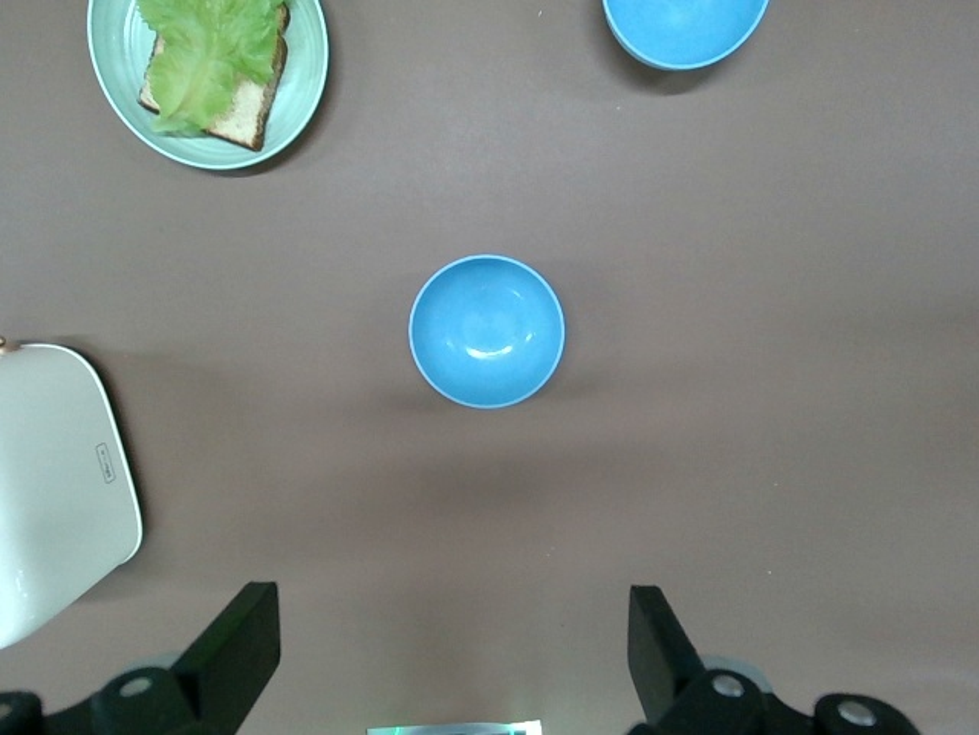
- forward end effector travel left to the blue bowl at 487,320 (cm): 39
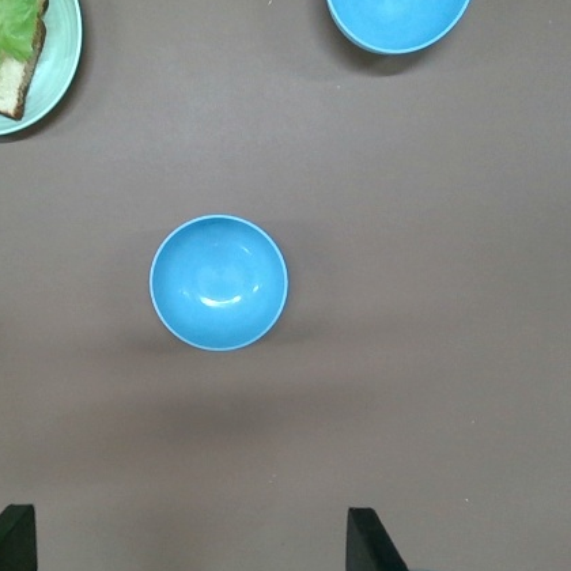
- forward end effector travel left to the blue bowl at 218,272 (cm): 39
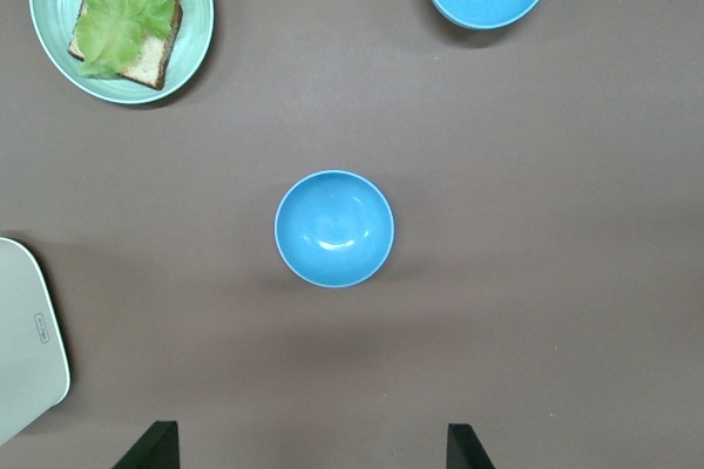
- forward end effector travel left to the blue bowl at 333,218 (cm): 39
